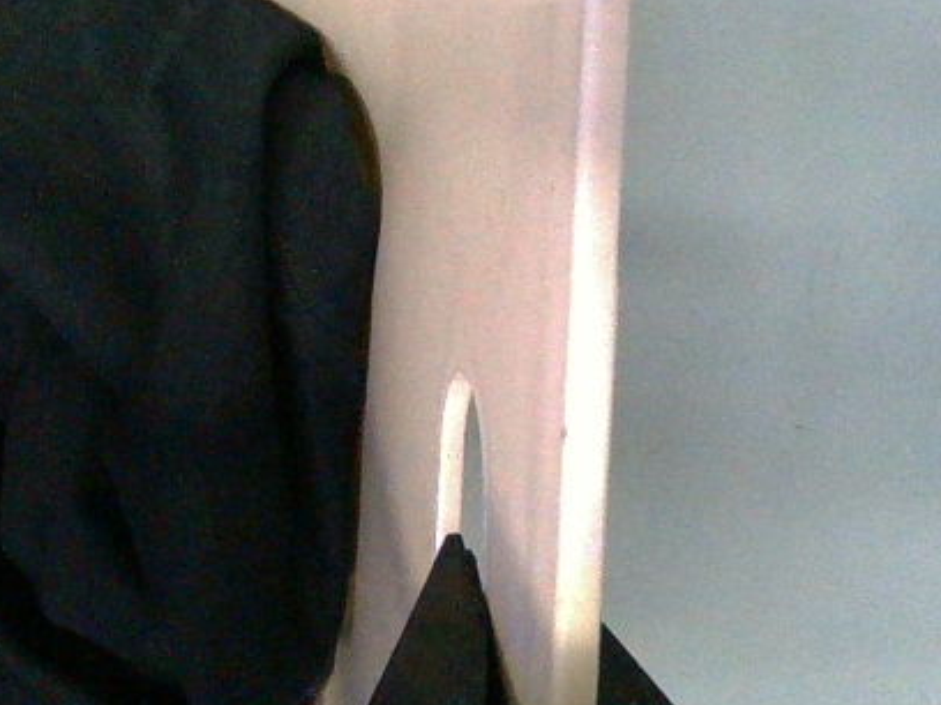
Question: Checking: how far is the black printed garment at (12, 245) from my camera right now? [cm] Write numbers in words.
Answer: Twenty-one centimetres.

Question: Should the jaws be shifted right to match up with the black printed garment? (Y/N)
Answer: N.

